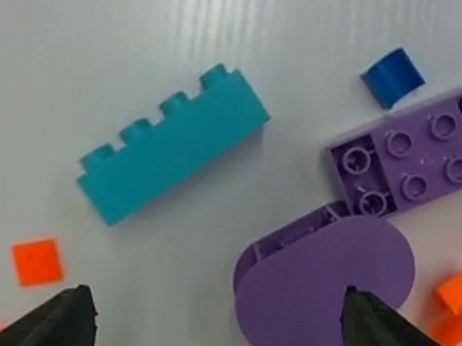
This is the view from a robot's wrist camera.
To check whether a tray fits between them, you run a ruler from the purple studded brick at pixel [429, 149] toward the cyan brick at pixel [174, 144]. Which way in the picture does it point, right or left? left
If the arm is centered on the cyan brick at pixel [174, 144] and needs to be centered on the purple studded brick at pixel [429, 149], does it move right or left in the camera view? right
